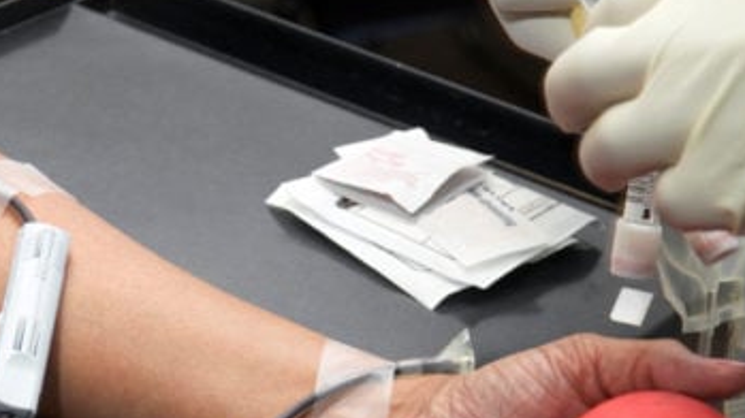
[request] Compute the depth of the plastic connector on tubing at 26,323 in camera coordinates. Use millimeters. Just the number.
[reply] 825
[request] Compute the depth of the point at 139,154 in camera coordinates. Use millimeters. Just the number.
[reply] 917
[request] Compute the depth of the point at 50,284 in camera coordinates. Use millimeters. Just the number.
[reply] 844
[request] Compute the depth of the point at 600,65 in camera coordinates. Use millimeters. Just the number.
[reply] 783
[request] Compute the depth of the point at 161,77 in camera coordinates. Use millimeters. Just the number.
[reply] 964
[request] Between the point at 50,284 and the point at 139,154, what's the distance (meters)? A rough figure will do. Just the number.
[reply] 0.09
